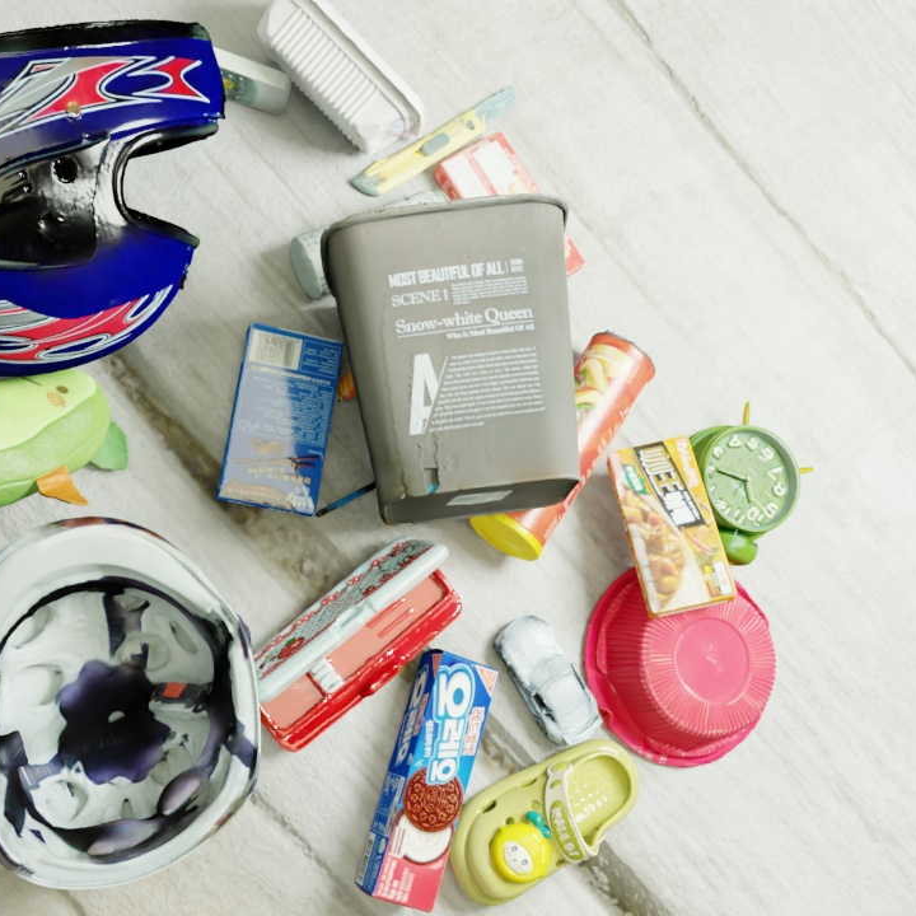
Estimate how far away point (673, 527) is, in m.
1.018
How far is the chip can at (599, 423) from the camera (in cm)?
105.2
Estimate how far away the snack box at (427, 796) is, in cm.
97.8
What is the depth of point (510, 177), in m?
1.090
